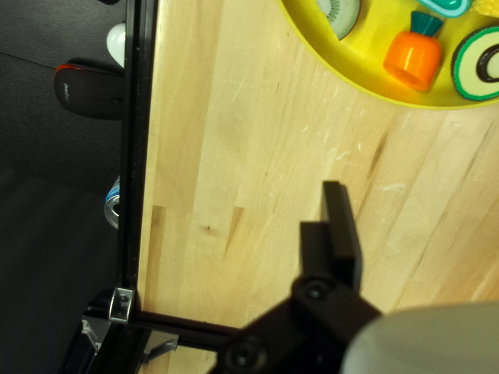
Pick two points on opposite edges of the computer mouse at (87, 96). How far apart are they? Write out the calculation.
Real size ~ 6.3 cm
Opposite edges: (85, 116), (92, 68)
Size in pixels = sqrt((92 - 85)**2 + (116 - 68)**2) = 49 px
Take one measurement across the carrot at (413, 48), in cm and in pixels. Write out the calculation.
Real size ~ 3.3 cm
Opposite edges: (393, 39), (441, 60)
Size in pixels = sqrt((441 - 393)**2 + (60 - 39)**2) = 52 px
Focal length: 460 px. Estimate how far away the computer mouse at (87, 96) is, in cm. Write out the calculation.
Distance = focal length * real size / size in pixels = 460 * 6.3 / 49 = 59.1 cm
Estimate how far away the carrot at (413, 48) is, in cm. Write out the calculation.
Distance = focal length * real size / size in pixels = 460 * 3.3 / 52 = 29.2 cm
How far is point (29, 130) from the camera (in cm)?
62.3
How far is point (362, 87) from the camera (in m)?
0.310
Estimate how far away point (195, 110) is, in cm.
35.3
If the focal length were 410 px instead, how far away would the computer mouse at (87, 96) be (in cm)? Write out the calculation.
Distance = focal length * real size / size in pixels = 410 * 6.3 / 49 = 52.7 cm
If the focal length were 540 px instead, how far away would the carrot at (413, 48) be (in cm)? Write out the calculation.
Distance = focal length * real size / size in pixels = 540 * 3.3 / 52 = 34.3 cm
